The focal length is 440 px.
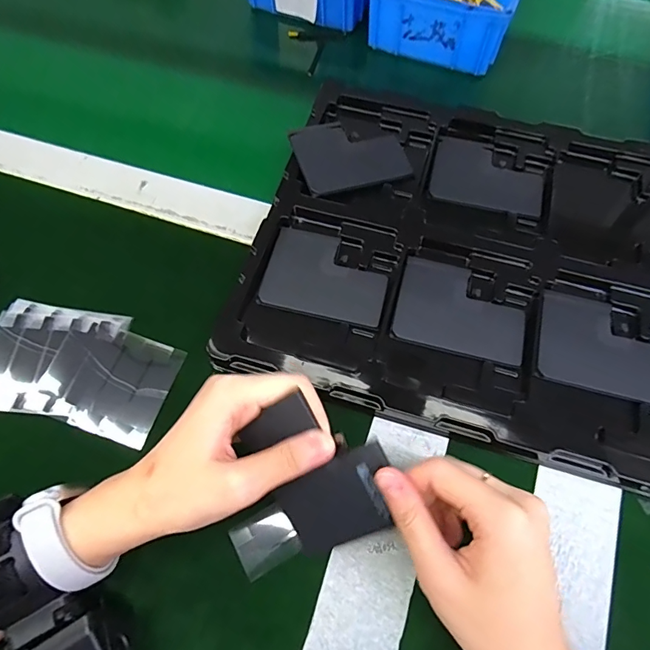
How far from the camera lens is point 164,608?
258mm

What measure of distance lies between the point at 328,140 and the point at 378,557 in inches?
12.69

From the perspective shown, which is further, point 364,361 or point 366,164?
point 366,164

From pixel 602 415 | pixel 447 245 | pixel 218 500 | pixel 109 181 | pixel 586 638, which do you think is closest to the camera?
pixel 218 500

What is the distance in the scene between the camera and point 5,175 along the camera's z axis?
0.396m

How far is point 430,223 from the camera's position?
34.4 centimetres

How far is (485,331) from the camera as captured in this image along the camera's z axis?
0.311m

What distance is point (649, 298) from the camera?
31.3 cm

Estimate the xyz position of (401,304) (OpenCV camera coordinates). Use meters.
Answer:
(0.056, -0.015, 0.319)

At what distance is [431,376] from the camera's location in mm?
296

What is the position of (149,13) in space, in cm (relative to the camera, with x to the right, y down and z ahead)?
(-54.4, -96.9, 136.3)

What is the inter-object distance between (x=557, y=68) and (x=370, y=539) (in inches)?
18.92

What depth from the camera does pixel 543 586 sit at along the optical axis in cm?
19.9

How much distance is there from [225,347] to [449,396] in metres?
0.153

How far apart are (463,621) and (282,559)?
0.367 ft

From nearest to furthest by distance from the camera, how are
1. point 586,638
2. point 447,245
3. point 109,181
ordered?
point 586,638 < point 447,245 < point 109,181

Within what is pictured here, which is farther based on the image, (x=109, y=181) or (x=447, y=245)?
(x=109, y=181)

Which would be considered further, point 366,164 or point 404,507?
point 366,164

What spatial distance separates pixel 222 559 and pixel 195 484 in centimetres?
8.8

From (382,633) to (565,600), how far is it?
0.109 metres

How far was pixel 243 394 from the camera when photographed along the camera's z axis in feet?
0.756

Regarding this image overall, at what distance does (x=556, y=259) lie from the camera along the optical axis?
32.3 cm

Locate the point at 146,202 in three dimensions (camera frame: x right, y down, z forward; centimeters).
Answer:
(-15.5, -10.6, 37.9)
